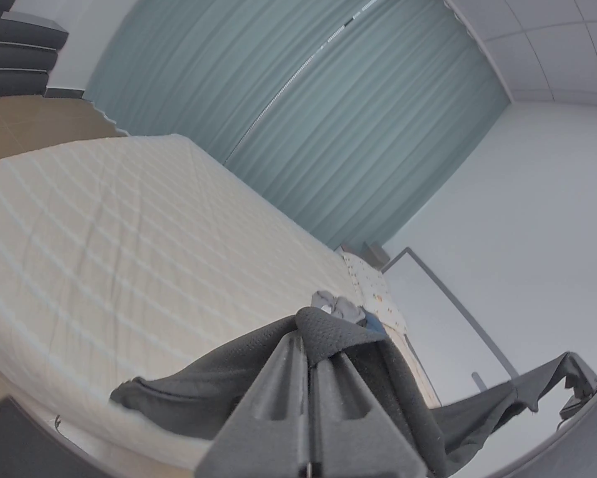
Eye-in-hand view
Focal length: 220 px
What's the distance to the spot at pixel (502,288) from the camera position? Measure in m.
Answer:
0.971 m
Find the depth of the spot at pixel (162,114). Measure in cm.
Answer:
147.2 cm
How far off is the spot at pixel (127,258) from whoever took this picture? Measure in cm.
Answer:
45.3 cm
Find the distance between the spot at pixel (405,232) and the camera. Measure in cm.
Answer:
200.5 cm
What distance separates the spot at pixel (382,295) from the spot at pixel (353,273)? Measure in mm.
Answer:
271 mm
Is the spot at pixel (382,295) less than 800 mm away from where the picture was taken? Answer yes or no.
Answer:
No
